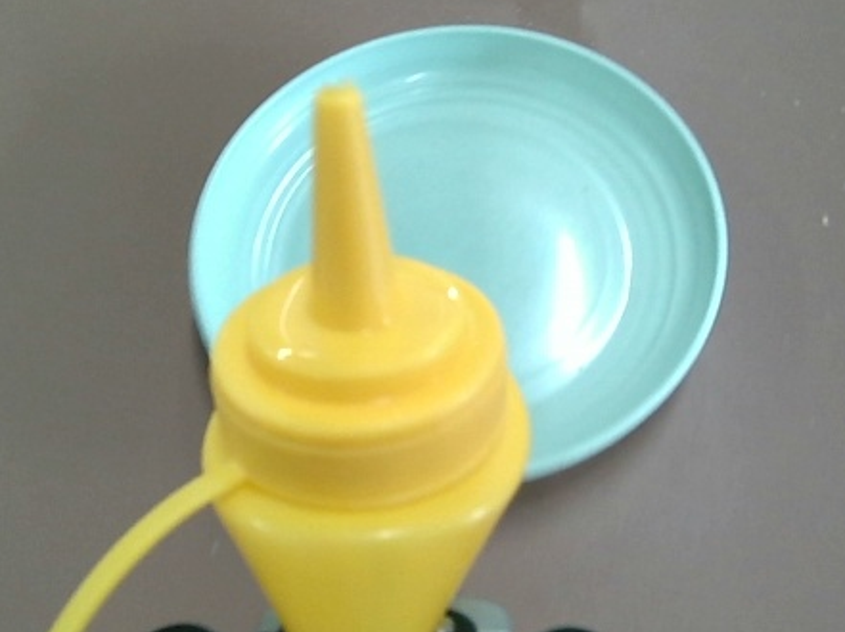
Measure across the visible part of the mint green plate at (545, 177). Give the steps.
Real size ≈ 20.2 cm
Edges: (237, 133), (711, 326)
Size in pixels = √((711 - 237)² + (326 - 133)²) = 512 px
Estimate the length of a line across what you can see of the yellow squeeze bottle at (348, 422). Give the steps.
Real size ≈ 4.6 cm
Edges: (212, 365), (512, 491)
Size in pixels = √((512 - 212)² + (491 - 365)²) = 325 px
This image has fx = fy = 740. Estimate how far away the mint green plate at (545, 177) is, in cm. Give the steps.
Depth = focal length × real size / size in pixels = 740 × 20.2 / 512 = 29.2 cm
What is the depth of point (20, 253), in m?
0.313
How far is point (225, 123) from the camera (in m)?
0.338
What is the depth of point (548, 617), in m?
0.239
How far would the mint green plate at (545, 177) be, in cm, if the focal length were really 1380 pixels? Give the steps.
Depth = focal length × real size / size in pixels = 1380 × 20.2 / 512 = 54.4 cm
